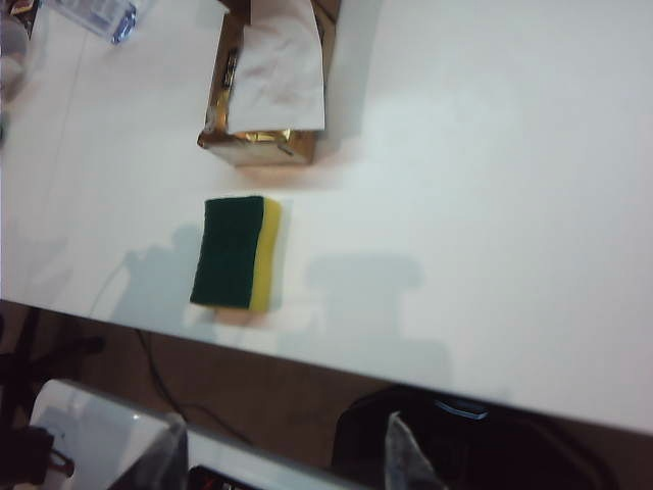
<question>Depth to the surface at [520, 234], please.</question>
<answer>It's about 0.317 meters away.</answer>
<question>Along the viewing direction, how far away is the surface at [27, 31]?</question>
<answer>Estimated at 0.800 meters.</answer>
<question>From where this photo was taken, how far away is the surface at [231, 244]?</question>
<answer>Looks like 0.419 meters.</answer>
<question>Is the surface at [232, 292] less than 0.19 meters away from where the picture was taken? Write 1 for yes and 0 for no.</question>
<answer>0</answer>
